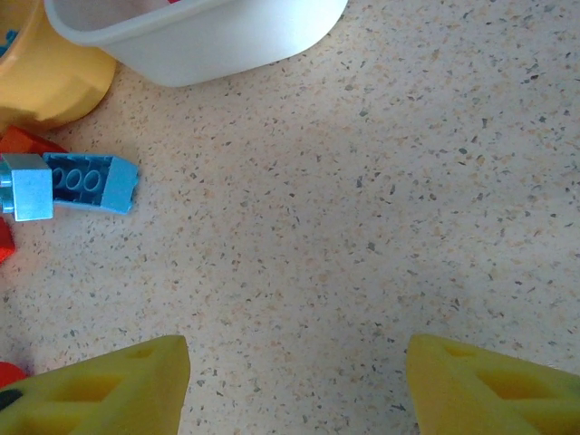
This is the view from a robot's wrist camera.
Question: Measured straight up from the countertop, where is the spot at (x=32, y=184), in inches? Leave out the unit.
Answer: 1.5

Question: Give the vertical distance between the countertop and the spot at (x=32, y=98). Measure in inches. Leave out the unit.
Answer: 1.6

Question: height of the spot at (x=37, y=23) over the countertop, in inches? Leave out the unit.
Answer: 2.5

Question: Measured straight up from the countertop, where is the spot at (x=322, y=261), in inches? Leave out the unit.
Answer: 0.0

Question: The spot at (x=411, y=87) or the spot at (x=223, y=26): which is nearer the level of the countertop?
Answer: spot at (x=411, y=87)

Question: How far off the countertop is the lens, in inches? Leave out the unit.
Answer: 6.5

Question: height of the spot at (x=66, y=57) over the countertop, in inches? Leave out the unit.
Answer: 1.6

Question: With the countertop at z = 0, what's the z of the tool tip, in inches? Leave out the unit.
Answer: 2.9

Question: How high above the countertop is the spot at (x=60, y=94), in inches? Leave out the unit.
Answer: 1.2

